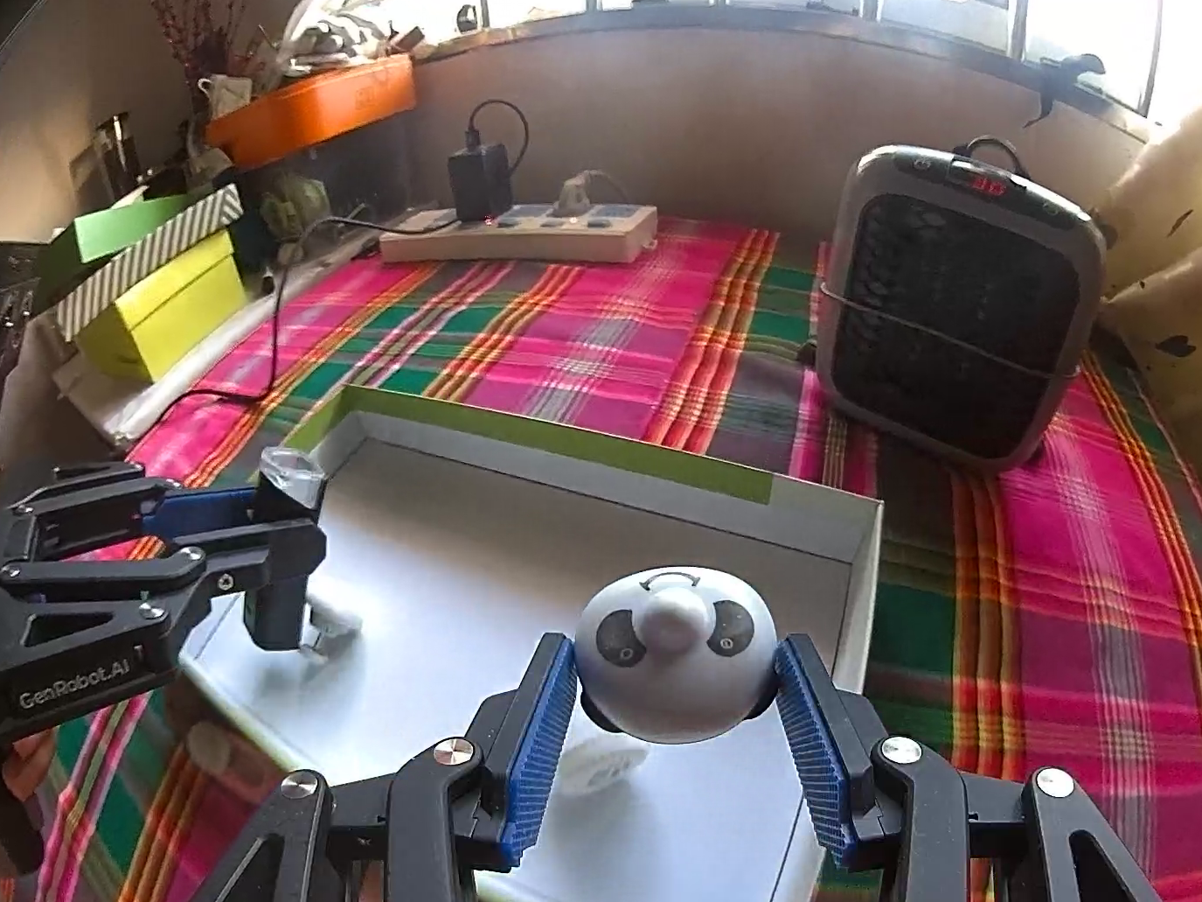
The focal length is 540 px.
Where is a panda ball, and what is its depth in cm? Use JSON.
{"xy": [675, 666], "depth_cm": 10.7}
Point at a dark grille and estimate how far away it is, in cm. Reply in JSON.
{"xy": [959, 320], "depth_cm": 18.1}
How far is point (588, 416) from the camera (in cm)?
25.1
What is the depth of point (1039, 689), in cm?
15.7
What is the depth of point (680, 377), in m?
0.274
